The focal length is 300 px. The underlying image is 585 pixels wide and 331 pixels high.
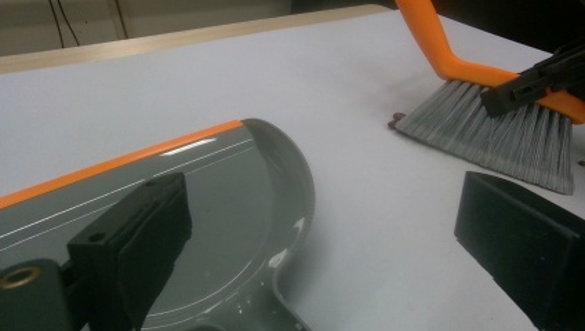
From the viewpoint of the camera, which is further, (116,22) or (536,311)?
(116,22)

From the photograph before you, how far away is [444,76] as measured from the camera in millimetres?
258

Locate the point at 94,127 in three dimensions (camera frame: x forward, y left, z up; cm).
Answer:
(23.8, 15.8, 3.0)

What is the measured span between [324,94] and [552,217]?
0.874ft

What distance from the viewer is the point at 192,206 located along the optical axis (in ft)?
0.623

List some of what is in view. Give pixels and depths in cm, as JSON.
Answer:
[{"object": "dustpan", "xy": [228, 207], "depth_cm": 19.3}]

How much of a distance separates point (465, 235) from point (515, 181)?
0.211 meters

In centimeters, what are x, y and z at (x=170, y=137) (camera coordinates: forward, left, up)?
(23.9, 9.7, 2.2)

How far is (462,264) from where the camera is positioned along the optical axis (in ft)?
0.595

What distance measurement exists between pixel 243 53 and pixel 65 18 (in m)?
1.117

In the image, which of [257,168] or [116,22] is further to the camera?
[116,22]

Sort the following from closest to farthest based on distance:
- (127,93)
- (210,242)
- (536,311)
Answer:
(536,311)
(210,242)
(127,93)

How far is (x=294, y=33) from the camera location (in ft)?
1.421

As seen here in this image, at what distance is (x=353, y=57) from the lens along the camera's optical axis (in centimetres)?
39.3

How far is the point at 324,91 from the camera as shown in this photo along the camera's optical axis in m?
0.318

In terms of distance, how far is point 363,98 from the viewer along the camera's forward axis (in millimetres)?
315

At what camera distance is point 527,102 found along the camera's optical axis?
0.755ft

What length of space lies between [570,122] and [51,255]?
1.214 ft
